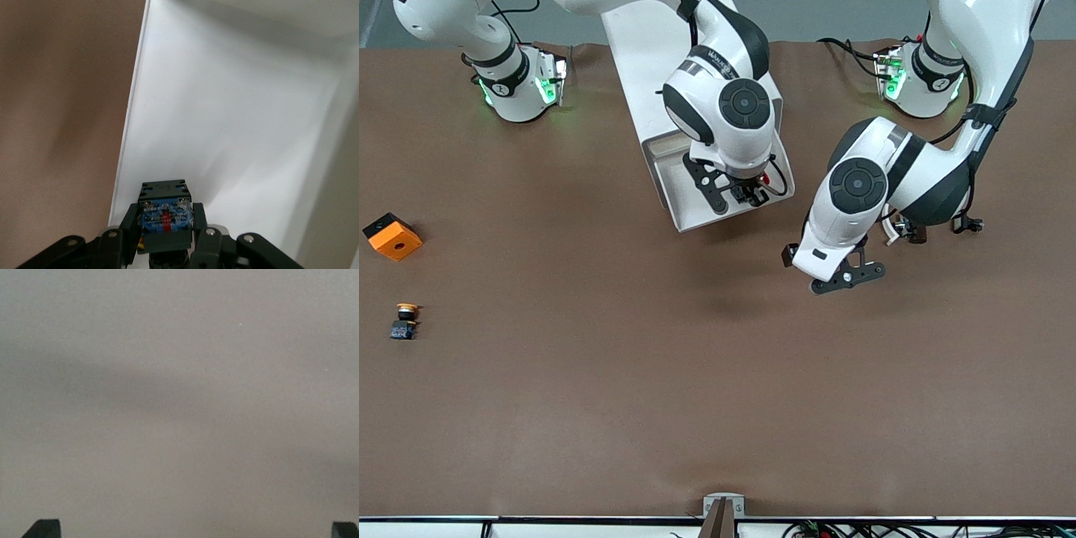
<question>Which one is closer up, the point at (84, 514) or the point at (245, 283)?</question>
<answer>The point at (245, 283)</answer>
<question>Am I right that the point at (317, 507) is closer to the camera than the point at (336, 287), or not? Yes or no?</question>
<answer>No</answer>
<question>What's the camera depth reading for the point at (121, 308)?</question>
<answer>0.304 metres</answer>
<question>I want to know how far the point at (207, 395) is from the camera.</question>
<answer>0.312 metres</answer>
